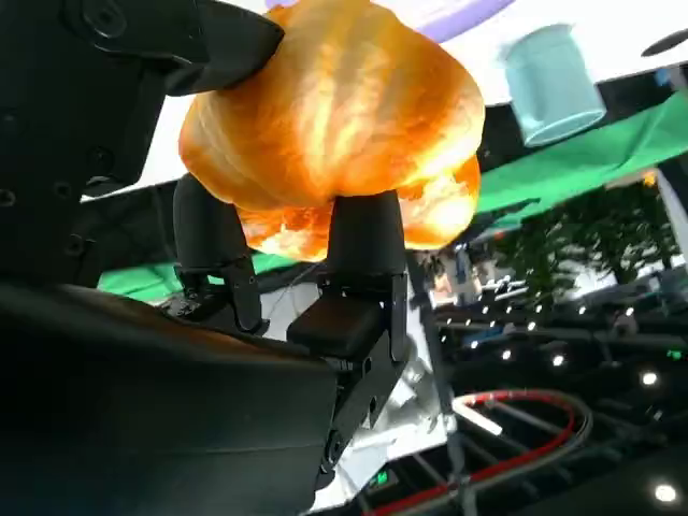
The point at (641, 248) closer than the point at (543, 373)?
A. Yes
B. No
A
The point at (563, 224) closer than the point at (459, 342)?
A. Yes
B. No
A
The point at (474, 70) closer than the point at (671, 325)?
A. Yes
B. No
A
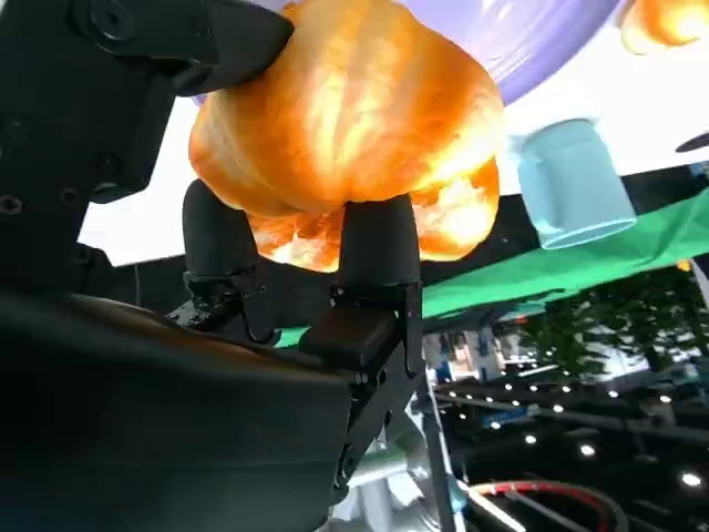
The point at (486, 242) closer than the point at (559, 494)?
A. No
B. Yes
B
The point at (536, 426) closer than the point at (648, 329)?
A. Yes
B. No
B
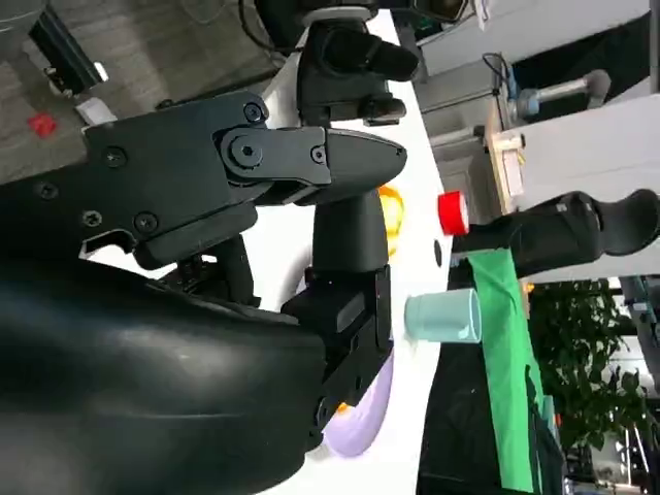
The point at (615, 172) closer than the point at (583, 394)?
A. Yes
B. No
A
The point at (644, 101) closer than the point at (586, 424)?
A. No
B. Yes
B
